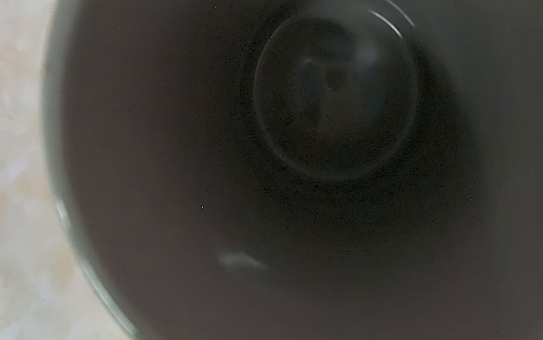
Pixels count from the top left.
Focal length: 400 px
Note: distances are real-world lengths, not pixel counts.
Judging from the image, how far is pixel (16, 1) from pixel (28, 154)? Tell me briefly.

The Euclidean distance from pixel (16, 1) to pixel (28, 154) measures 10.3 cm.

Is pixel (54, 249) nearer the camera than pixel (3, 18), or is it the reverse? Use a full sentence.

When pixel (54, 249) and pixel (3, 18) are compared by distance to the camera, the closer is pixel (54, 249).

For this image, is pixel (16, 1) less than 10 cm away from the camera? Answer yes or no.

No.

Judging from the image, how far is pixel (3, 18) from pixel (4, 286)? Tell me briefly.

The estimated distance from pixel (4, 286) to pixel (3, 18) is 16.0 cm.

How far away from the viewer does pixel (18, 189) sit? Tell me briefly.

The camera is separated from pixel (18, 189) by 24.8 cm.

How far away from the viewer does pixel (28, 154) sit? Use a full sentence.

Relative to the camera, pixel (28, 154) sits at a depth of 24.9 cm.

What's the z-distance of pixel (10, 211) from the camera? Tell me briefly.

Pixel (10, 211) appears at a camera distance of 24.7 cm.

What's the z-distance of pixel (4, 286) from the camera? Tell me briefly.

The camera depth at pixel (4, 286) is 24.2 cm.

